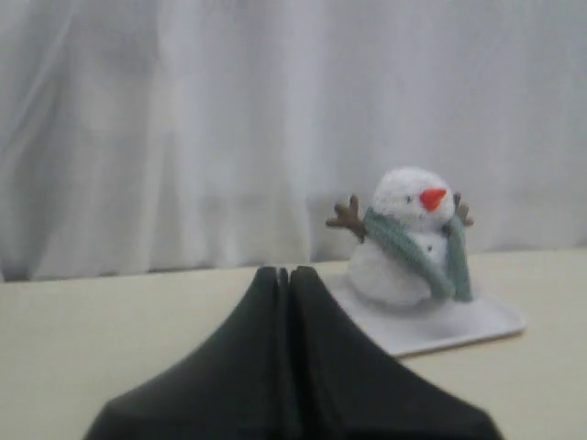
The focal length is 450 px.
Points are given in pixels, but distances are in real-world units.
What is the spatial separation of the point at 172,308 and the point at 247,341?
1.798 ft

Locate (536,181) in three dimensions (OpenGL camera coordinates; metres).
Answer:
(0.447, 0.032, -0.834)

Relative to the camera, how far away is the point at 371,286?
58.2cm

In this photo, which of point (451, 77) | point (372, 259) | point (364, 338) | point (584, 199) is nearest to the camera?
point (364, 338)

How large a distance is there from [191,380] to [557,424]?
18.69 inches

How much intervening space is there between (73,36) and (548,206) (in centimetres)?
83.7

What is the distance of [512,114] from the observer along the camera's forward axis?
77.5 centimetres

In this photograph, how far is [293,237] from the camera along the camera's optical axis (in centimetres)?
72.9

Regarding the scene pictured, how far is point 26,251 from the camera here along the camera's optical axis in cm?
64.1

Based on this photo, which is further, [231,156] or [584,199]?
[584,199]

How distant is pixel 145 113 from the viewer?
0.617 meters

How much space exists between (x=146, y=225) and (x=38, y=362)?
0.229 metres

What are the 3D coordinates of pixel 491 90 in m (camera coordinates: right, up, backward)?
(0.328, 0.180, -0.749)

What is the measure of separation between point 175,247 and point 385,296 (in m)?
0.317

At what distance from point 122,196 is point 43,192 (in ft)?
0.332

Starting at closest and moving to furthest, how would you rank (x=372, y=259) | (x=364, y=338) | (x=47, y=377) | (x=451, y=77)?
(x=364, y=338) → (x=47, y=377) → (x=372, y=259) → (x=451, y=77)

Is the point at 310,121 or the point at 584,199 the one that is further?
the point at 584,199

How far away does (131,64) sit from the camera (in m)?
0.597

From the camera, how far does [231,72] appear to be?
62.9 cm

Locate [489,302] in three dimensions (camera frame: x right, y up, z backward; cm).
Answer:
(27.6, -14.3, -63.5)

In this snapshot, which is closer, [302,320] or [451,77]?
[302,320]

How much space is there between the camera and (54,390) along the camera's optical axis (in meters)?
0.442

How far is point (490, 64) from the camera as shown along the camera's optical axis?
73.4 centimetres
